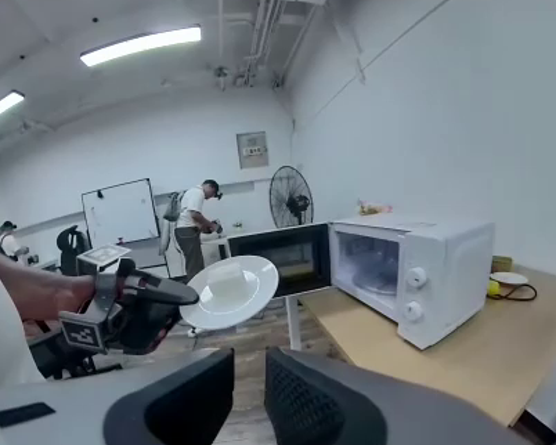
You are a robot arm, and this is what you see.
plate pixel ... (237, 288)
